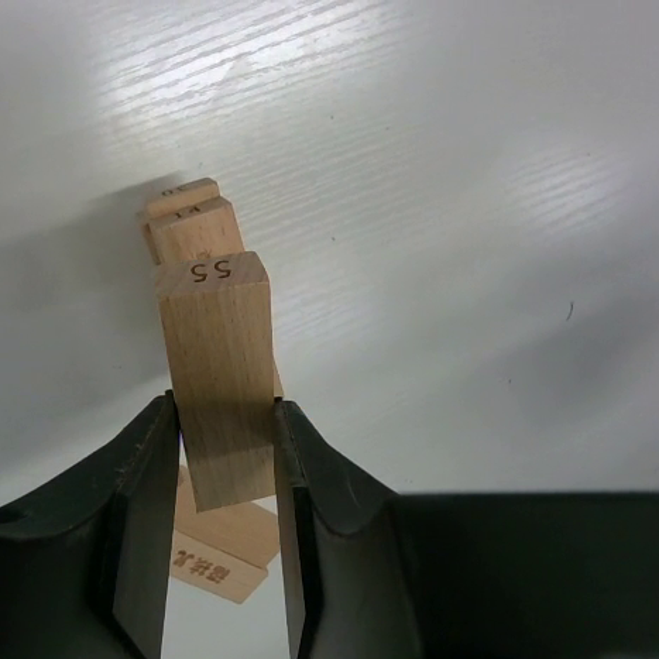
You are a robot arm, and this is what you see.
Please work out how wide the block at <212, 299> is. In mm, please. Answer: roughly 23 mm
